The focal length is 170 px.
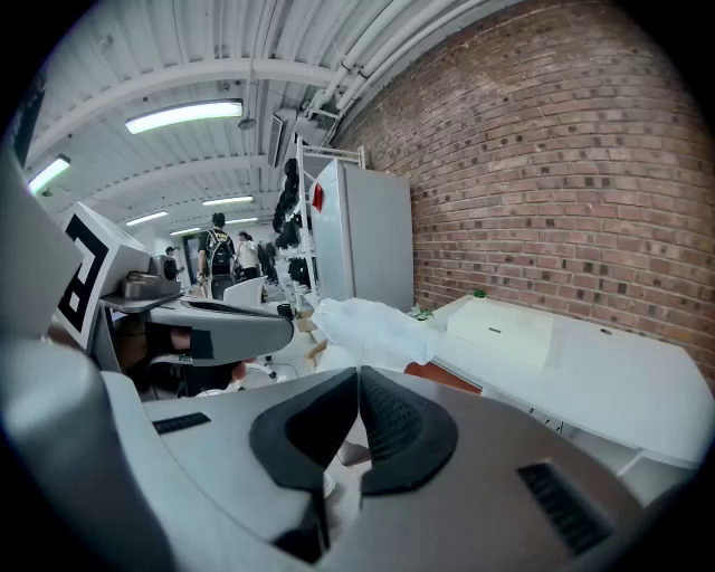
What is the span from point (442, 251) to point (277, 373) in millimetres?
1717

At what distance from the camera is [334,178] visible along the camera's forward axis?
0.803m

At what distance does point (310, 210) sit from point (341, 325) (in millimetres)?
1371

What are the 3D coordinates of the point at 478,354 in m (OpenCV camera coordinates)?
(0.351, 0.204, 0.415)

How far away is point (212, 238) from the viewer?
1.609 metres

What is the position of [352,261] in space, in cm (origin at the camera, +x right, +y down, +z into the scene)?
(-3.5, -12.8, 92.1)

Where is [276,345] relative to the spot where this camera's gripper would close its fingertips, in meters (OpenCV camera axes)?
(-0.057, -0.006, 0.013)

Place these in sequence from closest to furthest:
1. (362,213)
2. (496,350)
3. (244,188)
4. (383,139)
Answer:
(496,350)
(362,213)
(383,139)
(244,188)

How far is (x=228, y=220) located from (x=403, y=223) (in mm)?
5647

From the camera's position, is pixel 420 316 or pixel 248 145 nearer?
pixel 420 316

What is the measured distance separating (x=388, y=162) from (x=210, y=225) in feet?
18.058

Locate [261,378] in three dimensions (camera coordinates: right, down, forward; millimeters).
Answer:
(-887, 852, 1313)

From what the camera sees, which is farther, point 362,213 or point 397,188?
point 397,188

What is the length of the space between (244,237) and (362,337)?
482.0 cm

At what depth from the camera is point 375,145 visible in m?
1.318

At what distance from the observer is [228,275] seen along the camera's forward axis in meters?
1.813

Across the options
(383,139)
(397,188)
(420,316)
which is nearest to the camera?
(420,316)

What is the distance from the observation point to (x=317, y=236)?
117.7 centimetres

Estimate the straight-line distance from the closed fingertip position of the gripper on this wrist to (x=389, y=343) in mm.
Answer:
33

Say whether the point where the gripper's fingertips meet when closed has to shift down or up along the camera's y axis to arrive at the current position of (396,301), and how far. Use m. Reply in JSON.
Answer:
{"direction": "down", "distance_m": 0.056}

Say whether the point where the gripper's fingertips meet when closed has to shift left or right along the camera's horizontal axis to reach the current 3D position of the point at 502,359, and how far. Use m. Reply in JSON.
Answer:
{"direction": "right", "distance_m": 0.412}

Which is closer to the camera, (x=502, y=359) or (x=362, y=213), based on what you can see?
(x=502, y=359)

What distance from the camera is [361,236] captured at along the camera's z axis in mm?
924

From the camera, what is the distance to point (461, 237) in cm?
89.6

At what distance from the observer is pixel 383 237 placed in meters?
1.009

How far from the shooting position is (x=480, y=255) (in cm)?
81.8

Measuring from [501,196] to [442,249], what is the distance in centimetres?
47.1
